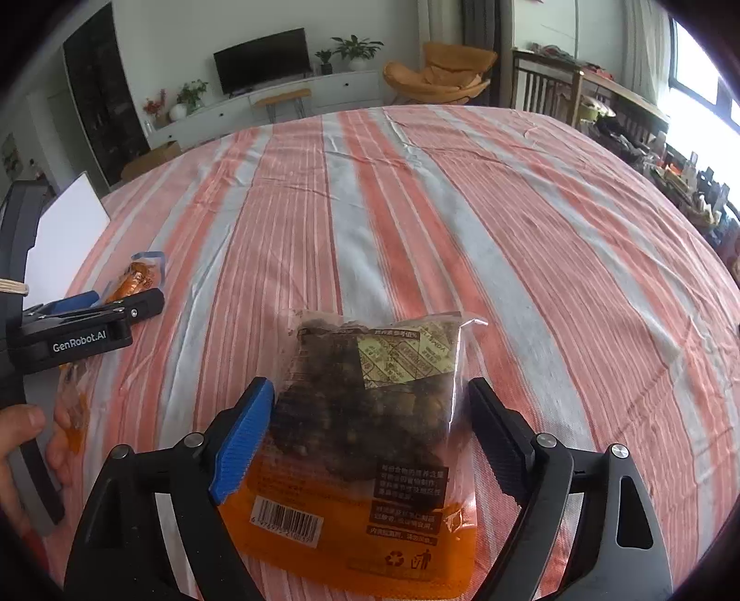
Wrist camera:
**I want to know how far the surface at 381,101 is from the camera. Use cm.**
About 210.7 centimetres.

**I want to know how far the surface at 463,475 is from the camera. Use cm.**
About 9.4 centimetres.

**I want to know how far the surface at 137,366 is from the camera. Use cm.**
About 13.8 centimetres.

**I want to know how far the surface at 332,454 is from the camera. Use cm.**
About 9.1 centimetres.

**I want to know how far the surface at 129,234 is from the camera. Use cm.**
About 25.0 centimetres.

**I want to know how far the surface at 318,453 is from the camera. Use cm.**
About 9.2 centimetres.

